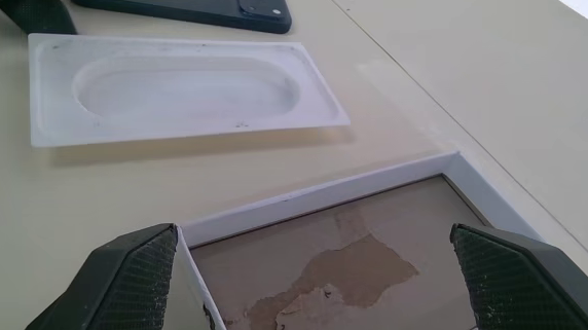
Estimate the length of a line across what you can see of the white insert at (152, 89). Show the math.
Physical size ≈ 18.4 cm
Edge pixels: (31, 89), (329, 89)
Size in pixels = 329 − 31 = 298 px
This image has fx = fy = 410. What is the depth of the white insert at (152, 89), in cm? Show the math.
Depth = focal length × physical size / size in pixels = 410 × 18.4 / 298 = 25.3 cm
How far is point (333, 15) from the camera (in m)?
0.386
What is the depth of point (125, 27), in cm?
28.7
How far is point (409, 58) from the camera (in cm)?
36.8
